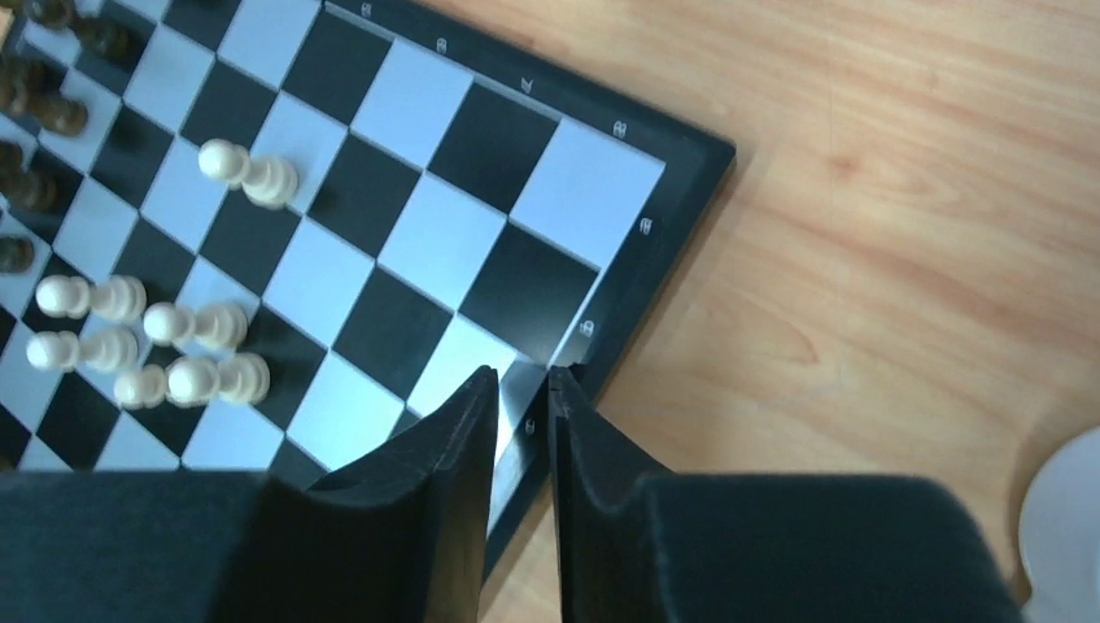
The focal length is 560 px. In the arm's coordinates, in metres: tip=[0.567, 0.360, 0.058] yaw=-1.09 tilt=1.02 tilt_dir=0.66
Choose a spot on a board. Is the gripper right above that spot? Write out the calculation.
Board: pixel (471, 245)
Going straight down, the gripper lands at: (530, 381)
Offset right in the picture: about -0.017 m
Offset up in the picture: about 0.039 m
Picture right, in the arm's axes = (cos(yaw), sin(yaw)) = (cos(-1.09), sin(-1.09)) = (0.462, -0.887)
Picture up, in the arm's axes = (-sin(yaw), cos(yaw)) = (0.887, 0.462)
Move = offset right * picture right + offset up * picture up = -0.017 * (0.462, -0.887) + 0.039 * (0.887, 0.462) = (0.027, 0.033) m
Target = tip + move = (0.567, 0.360) + (0.027, 0.033) = (0.594, 0.393) m
Length of the move = sqrt(0.027^2 + 0.033^2) = 0.043 m
Lined up (within 0.02 m)? 0.043 >= 0.02, so no
